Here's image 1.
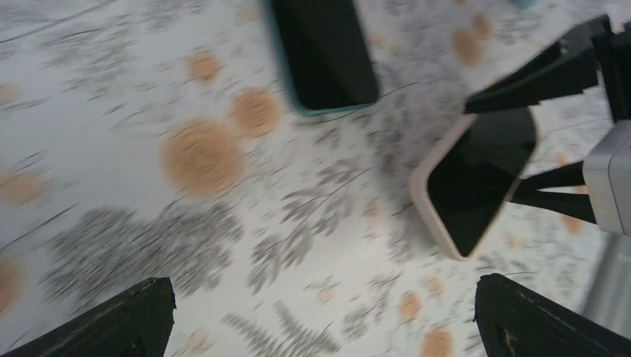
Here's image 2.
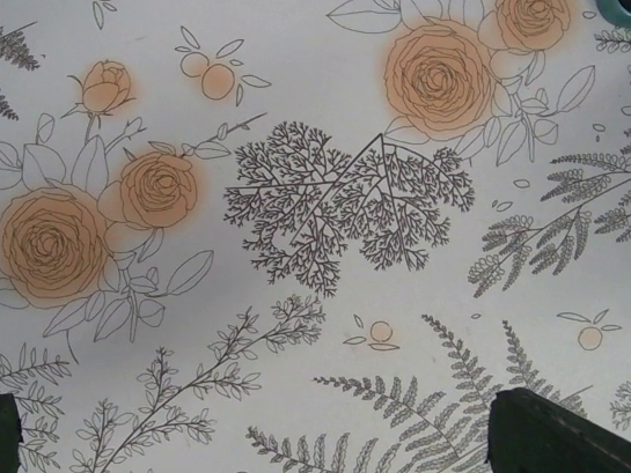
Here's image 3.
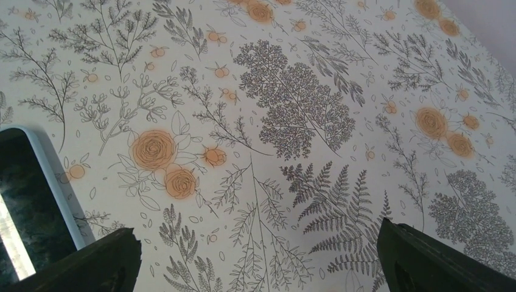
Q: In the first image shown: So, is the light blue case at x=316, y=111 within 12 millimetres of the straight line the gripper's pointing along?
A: No.
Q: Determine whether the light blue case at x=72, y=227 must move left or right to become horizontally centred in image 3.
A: Right.
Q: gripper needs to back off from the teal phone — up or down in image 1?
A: Down.
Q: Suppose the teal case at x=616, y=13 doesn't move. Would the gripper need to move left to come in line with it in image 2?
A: No.
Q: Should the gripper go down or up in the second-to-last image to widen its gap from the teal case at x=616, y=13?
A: Down.
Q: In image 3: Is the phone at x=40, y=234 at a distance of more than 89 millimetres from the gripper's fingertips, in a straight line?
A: Yes.
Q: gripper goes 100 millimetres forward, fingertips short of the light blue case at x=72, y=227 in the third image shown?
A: No.
